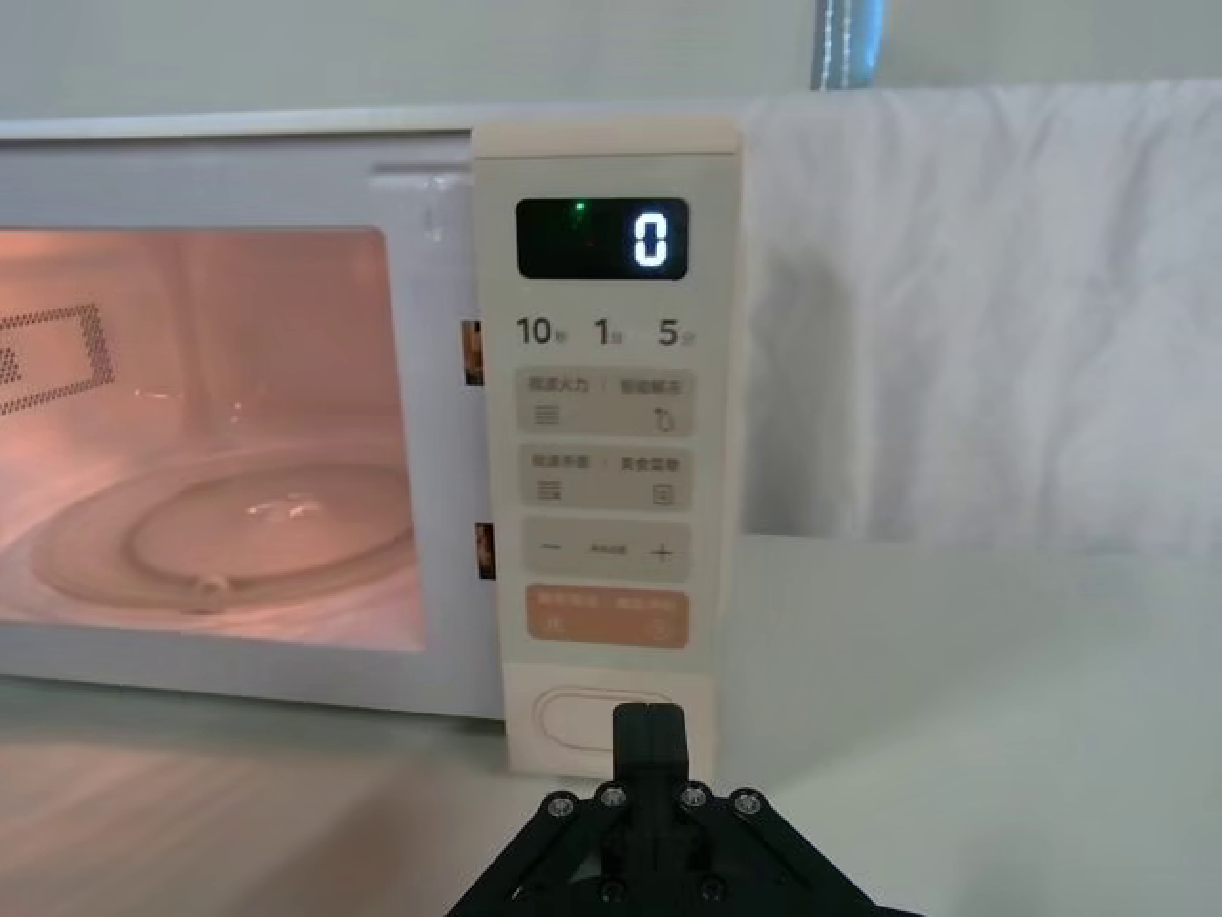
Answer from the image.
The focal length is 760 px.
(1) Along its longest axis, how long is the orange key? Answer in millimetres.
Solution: 59 millimeters
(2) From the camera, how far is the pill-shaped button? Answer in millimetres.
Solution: 291 millimeters
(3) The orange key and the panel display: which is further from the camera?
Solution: The orange key
